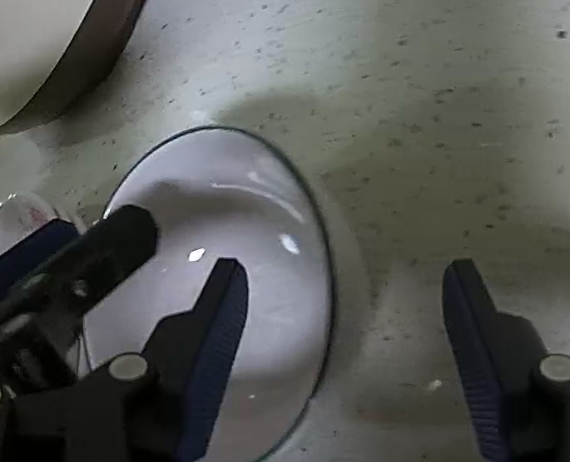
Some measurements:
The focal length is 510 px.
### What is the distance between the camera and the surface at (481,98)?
roughly 152 mm

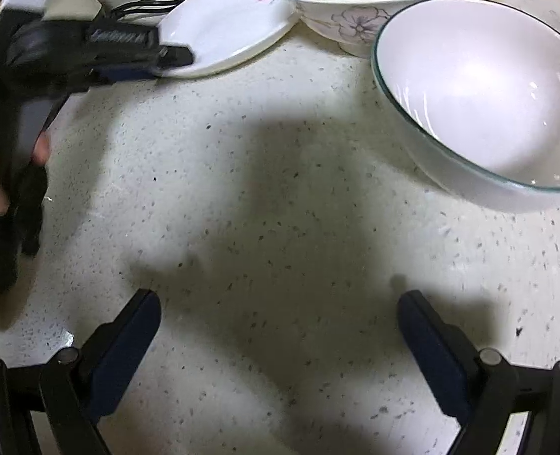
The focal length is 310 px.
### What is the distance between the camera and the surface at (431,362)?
roughly 81 mm

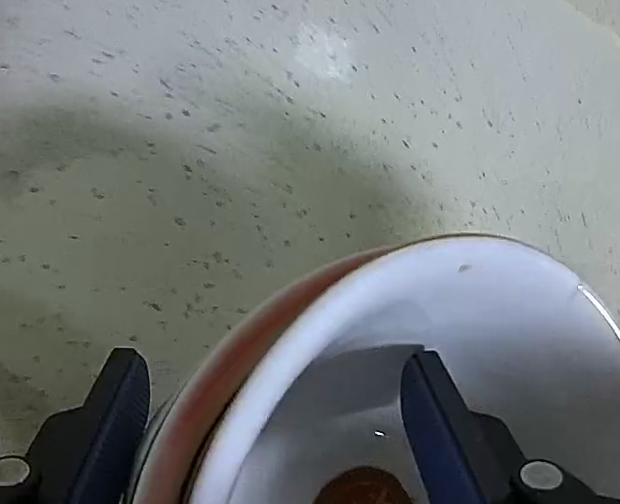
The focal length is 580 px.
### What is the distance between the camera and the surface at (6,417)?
roughly 156 mm

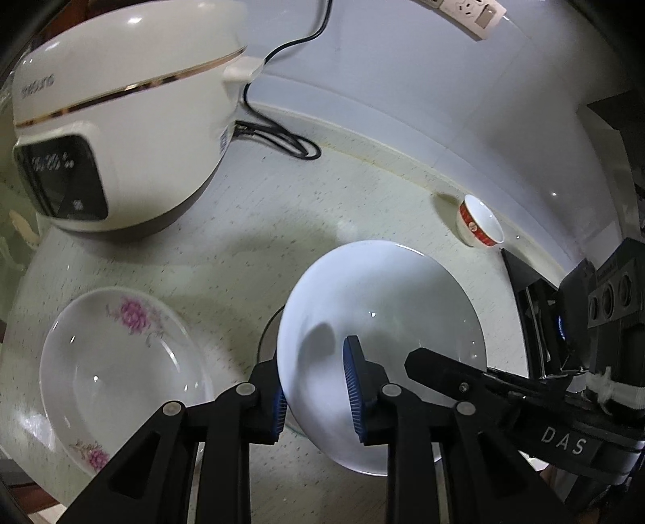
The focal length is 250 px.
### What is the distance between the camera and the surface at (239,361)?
roughly 178 mm

